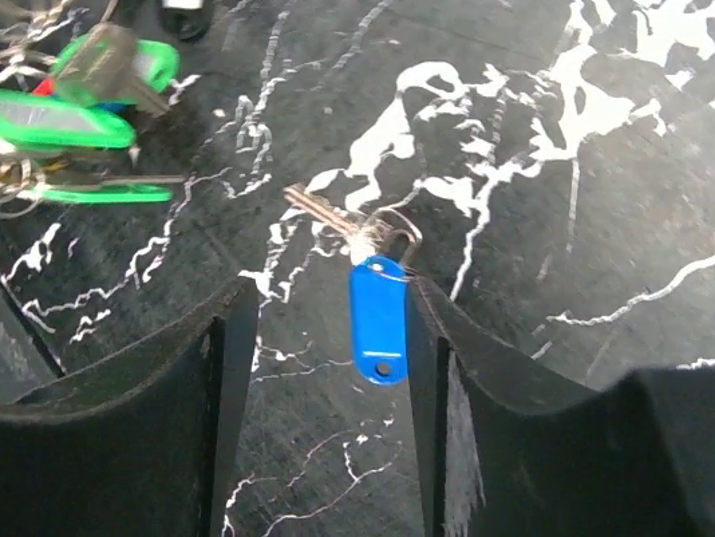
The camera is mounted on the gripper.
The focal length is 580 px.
If you set aside whichever of the blue tag at pixel (379, 275) and the green tag at pixel (20, 121) is farther from the camera, is the green tag at pixel (20, 121) what remains?
Options: yes | no
yes
Listing the blue tag at pixel (379, 275) and the silver key at pixel (95, 81) by position from left to right, someone accidentally reversed the order. Which ended up first, the silver key at pixel (95, 81) or the blue tag at pixel (379, 275)?
Options: the silver key | the blue tag
the blue tag
Because of the silver key at pixel (95, 81), which side of the frame is the risky lane, right or left?
Options: left | right
left
Consider two claims. First: the green tag at pixel (20, 121) is farther from the lens than the blue tag at pixel (379, 275). Second: the blue tag at pixel (379, 275) is farther from the lens than the green tag at pixel (20, 121). Which one is wrong, the first claim or the second claim?
Options: the second claim | the first claim
the first claim
A horizontal scan of the image sees the blue tag at pixel (379, 275) before the green tag at pixel (20, 121). At which edge, right or left, does the scan finish?
Options: left | right
left
With image rows numbered from the top starting at zero, is the row number of the blue tag at pixel (379, 275) smaller than that of the silver key at pixel (95, 81)?
Options: no | yes
no
